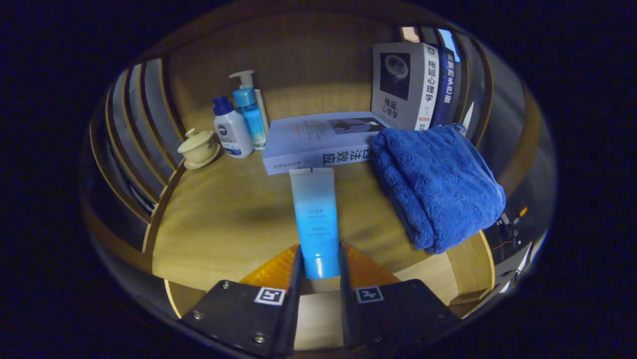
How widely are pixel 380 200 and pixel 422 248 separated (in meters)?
0.086

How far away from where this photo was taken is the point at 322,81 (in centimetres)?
26.6

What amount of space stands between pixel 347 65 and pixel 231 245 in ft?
1.318

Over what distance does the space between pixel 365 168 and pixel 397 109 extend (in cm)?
14.4

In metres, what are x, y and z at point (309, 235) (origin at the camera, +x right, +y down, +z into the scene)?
(-0.011, 0.044, 0.125)

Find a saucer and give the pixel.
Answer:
(202,161)

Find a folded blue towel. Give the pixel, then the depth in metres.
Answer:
[438,184], 0.128 metres

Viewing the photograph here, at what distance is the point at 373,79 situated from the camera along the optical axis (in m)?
0.266

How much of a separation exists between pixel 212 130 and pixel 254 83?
15.1cm

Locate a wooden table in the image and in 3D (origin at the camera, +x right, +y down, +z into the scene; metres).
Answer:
(224, 219), at (-0.126, 0.048, 0.178)

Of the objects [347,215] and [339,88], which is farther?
[339,88]

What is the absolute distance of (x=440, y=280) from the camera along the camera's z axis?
190mm

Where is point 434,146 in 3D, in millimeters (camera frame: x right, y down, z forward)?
(145, -60, 169)

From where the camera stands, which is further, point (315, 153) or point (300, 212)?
point (315, 153)

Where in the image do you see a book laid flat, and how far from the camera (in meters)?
(318, 139), 0.241 meters

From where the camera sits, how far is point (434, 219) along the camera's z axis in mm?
117

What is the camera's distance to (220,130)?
0.710 feet

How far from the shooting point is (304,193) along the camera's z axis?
0.406 ft

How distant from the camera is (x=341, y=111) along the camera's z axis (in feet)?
1.091

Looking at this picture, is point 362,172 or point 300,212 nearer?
point 300,212

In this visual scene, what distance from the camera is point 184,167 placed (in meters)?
0.257
